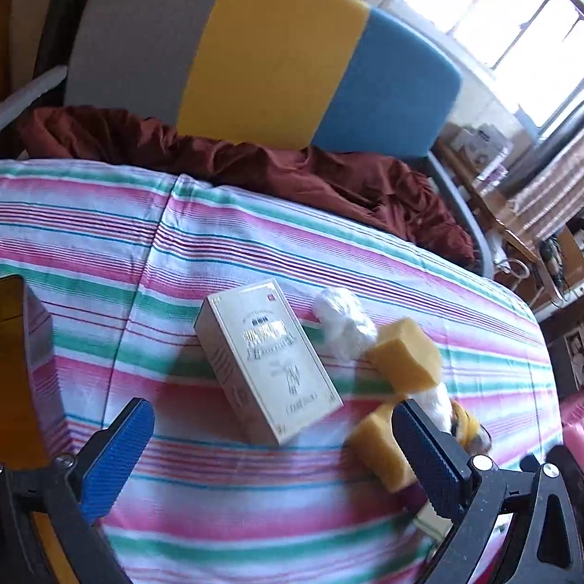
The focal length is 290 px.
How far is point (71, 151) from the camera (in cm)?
26.8
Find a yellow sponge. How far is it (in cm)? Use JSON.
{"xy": [404, 354], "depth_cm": 21.7}
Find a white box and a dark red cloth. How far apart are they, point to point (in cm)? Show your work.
White box: at (275, 381), depth: about 16.2 cm
Dark red cloth: at (376, 191), depth: about 43.0 cm
Gap in the image plane: about 30.6 cm
Depth gap = 43.0 - 16.2 = 26.8 cm
Distance = sqrt(gap in the image plane^2 + depth gap^2) = sqrt(30.6^2 + 26.8^2) = 40.7 cm
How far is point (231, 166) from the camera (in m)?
0.292
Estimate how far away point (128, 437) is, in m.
0.084
